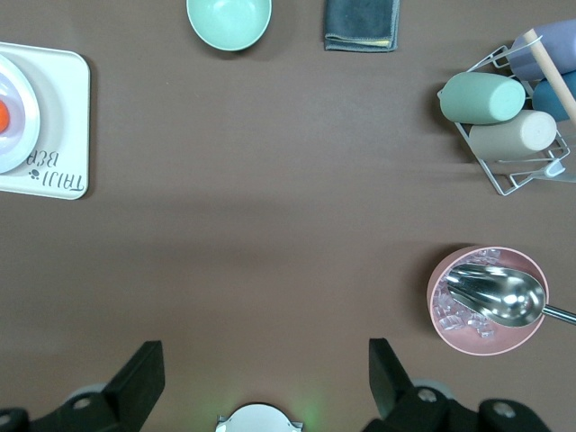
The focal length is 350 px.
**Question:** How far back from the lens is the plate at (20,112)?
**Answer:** 63.6 cm.

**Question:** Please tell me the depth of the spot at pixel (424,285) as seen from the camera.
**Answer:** 67.2 cm.

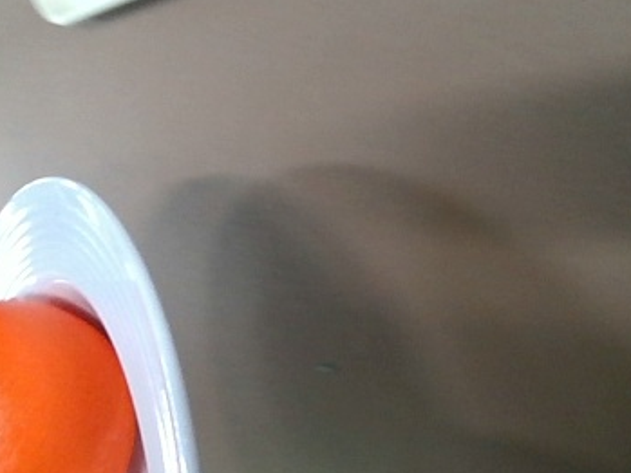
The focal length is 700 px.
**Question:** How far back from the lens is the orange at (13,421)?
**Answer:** 15.8 cm.

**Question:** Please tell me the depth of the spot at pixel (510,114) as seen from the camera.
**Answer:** 16.1 cm.

